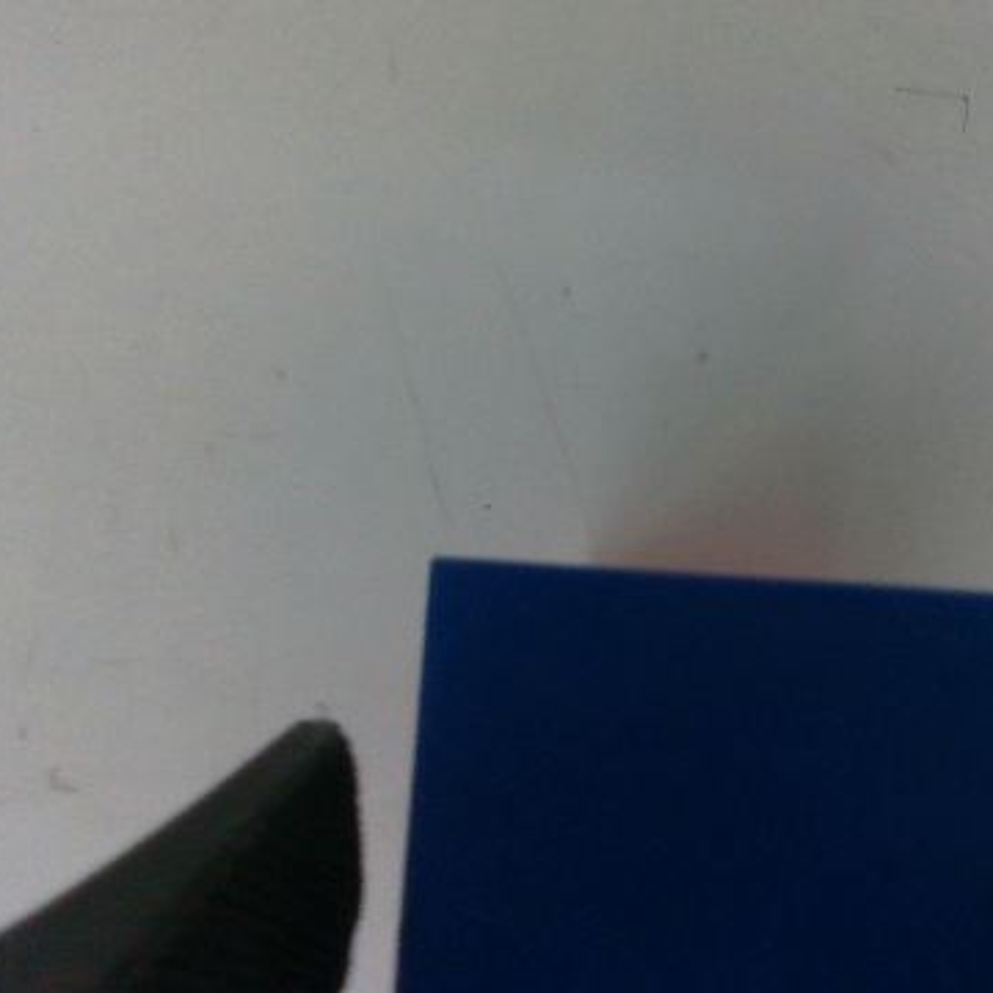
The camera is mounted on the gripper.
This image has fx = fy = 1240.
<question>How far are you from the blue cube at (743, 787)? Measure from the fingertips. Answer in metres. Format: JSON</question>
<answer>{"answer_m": 0.012}</answer>
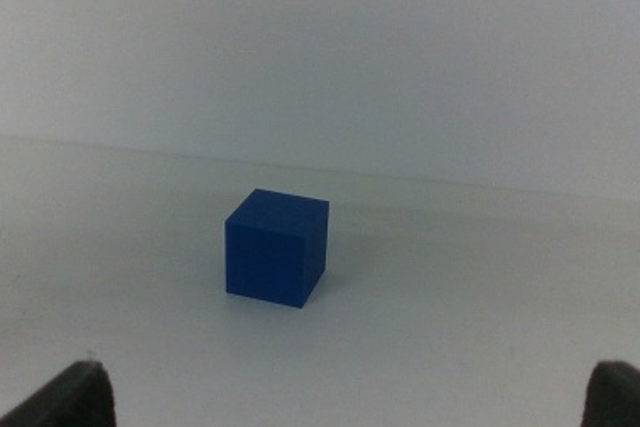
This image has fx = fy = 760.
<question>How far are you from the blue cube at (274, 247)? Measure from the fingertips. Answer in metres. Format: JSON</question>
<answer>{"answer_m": 0.330}</answer>
